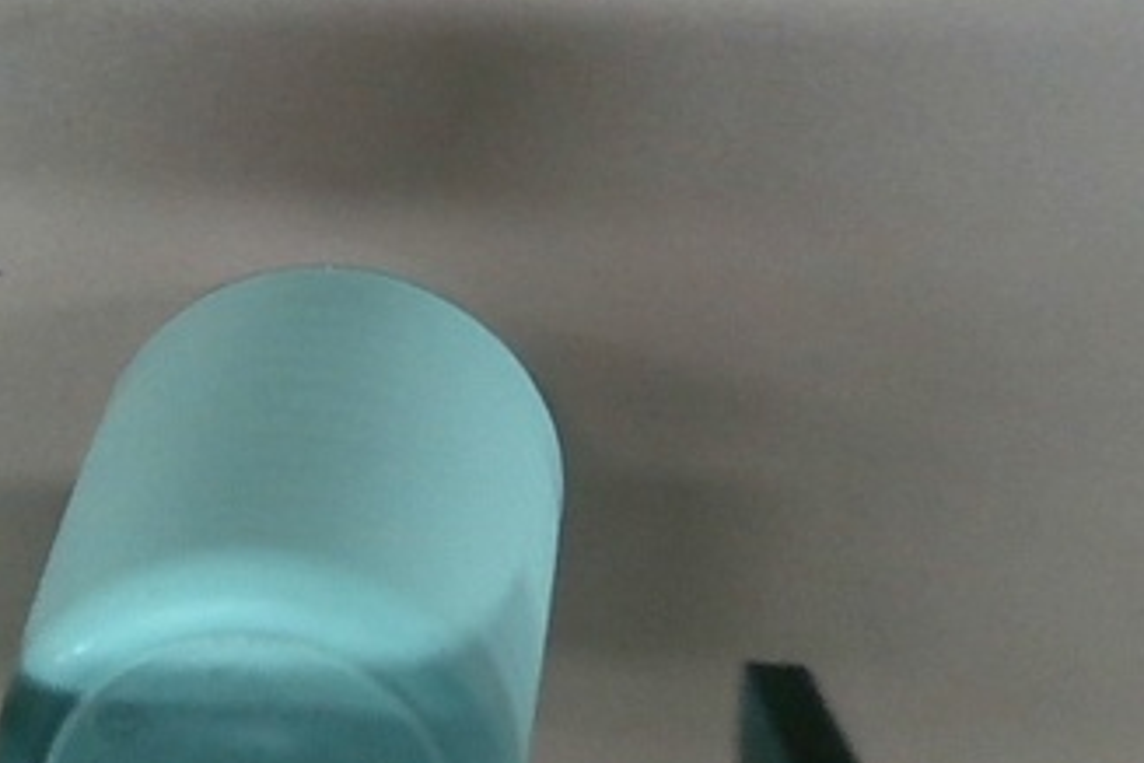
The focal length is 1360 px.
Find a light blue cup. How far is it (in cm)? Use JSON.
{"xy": [260, 743], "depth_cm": 13.6}
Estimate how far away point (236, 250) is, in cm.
21.0
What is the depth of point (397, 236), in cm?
20.9
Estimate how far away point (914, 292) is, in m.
0.210
